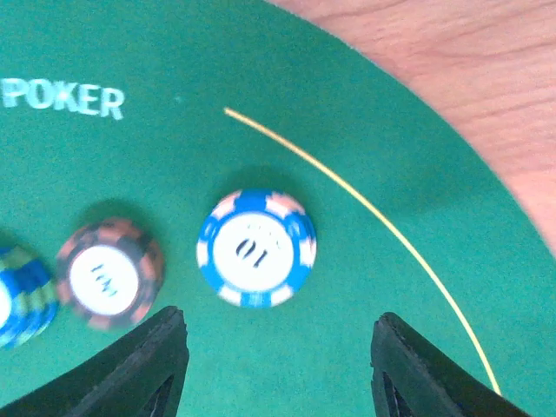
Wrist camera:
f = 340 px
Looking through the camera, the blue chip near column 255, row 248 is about 12 centimetres away.
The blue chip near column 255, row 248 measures 4 centimetres across.
